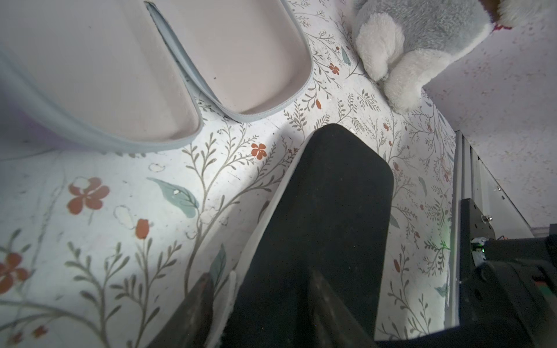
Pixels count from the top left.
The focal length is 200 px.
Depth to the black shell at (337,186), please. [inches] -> About 5.5 in.
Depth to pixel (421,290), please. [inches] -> About 8.1 in.
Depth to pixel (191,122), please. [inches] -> About 4.7 in.
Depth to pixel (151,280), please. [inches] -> About 3.5 in.
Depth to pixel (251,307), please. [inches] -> About 3.4 in.
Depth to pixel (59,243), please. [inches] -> About 3.0 in.
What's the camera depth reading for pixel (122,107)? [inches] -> About 4.0 in.
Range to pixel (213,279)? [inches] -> About 4.1 in.
